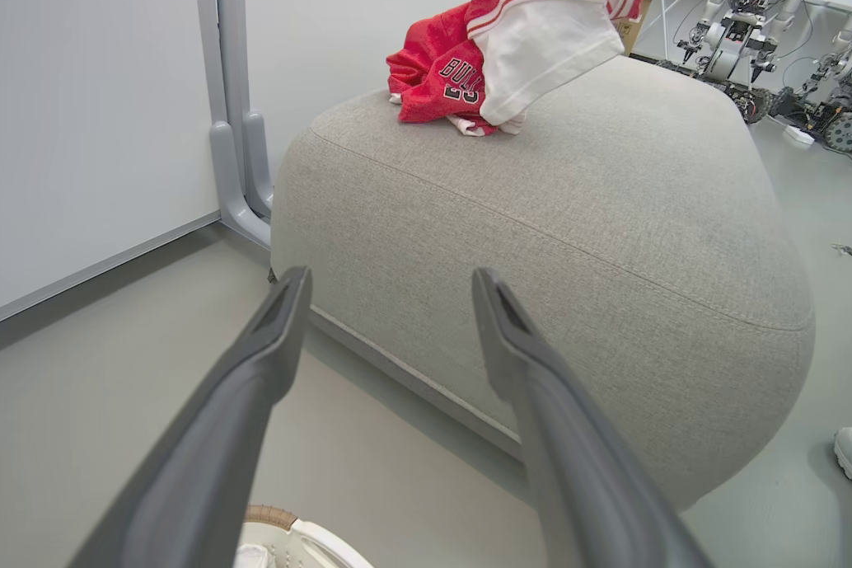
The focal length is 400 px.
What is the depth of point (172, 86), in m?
0.555
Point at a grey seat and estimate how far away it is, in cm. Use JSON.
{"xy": [553, 221], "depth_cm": 34.7}
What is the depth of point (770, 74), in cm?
259.6
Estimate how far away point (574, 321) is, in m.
0.334
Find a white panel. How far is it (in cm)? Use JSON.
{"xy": [553, 32], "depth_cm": 33.2}
